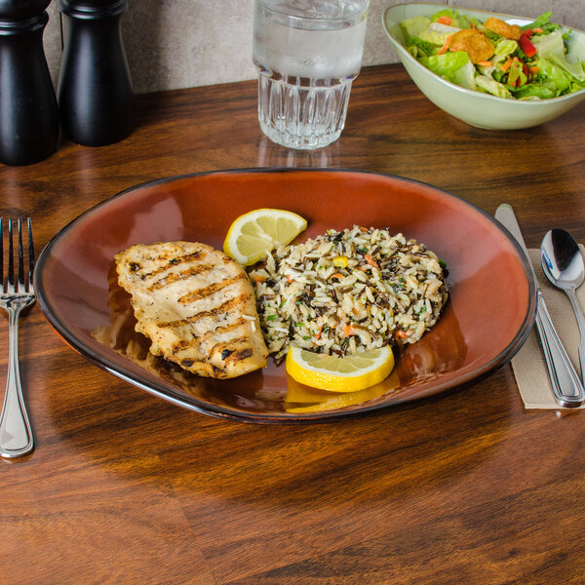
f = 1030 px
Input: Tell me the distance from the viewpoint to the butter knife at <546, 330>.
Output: approx. 716 millimeters
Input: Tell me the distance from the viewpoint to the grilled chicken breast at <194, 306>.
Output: approx. 697 millimeters
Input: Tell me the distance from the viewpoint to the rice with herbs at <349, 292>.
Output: approx. 715 millimeters
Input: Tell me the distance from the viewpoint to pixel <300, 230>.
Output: approx. 787 millimeters
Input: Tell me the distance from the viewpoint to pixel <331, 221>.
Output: approx. 797 millimeters
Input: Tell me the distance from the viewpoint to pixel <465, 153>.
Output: approx. 942 millimeters
